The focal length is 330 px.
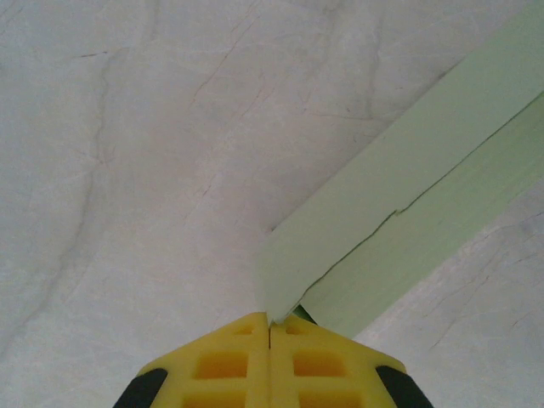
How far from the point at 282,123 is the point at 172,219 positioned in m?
0.094

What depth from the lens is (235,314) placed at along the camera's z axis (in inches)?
8.60

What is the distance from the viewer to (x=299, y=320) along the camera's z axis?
3.27 inches

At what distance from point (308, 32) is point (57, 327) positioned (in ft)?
0.834

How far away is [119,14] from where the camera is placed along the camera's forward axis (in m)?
0.210

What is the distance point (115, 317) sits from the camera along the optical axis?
22.1 cm

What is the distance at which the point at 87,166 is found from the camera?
0.216m

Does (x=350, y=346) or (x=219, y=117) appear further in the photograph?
(x=219, y=117)

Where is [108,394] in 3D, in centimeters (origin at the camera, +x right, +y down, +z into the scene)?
(-10.8, 12.9, 22.4)

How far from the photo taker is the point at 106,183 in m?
0.216

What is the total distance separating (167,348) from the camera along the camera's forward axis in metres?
0.221

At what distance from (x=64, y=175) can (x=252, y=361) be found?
20.6 cm

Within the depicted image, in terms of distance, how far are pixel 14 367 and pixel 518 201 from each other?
0.351m

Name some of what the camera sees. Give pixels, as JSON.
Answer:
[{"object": "paper box", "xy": [408, 187]}]

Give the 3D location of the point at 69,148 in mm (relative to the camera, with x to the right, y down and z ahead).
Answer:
(-129, -37, 216)

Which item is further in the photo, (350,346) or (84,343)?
(84,343)

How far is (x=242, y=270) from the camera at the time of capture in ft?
0.711
